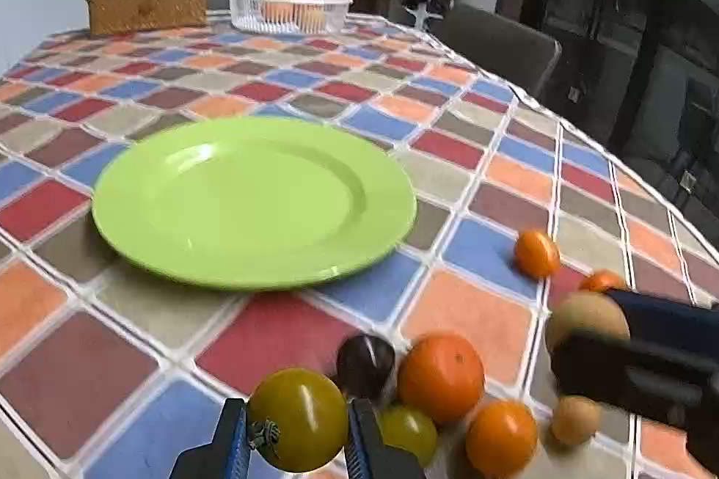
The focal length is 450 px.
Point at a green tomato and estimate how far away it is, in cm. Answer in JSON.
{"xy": [298, 419], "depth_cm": 10.7}
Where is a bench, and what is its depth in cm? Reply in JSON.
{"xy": [9, 328], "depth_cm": 21.6}
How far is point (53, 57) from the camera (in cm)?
66.8
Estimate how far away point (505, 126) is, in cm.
48.9
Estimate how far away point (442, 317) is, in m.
0.243
